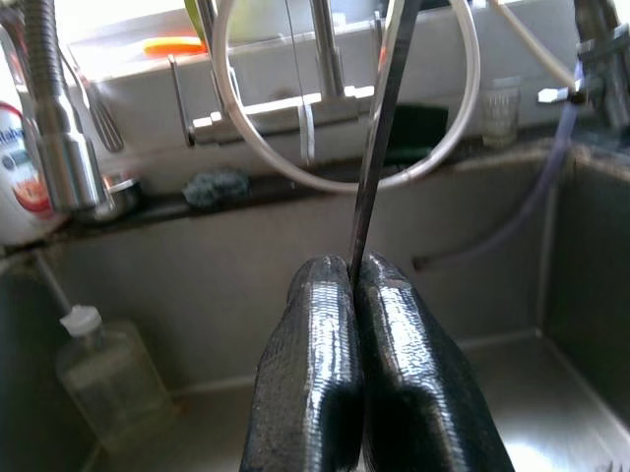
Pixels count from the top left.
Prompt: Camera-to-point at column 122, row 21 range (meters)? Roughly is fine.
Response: 0.42 metres

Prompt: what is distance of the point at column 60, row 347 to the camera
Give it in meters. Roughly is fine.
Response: 0.40 metres

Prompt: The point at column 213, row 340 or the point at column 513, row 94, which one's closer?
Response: the point at column 513, row 94

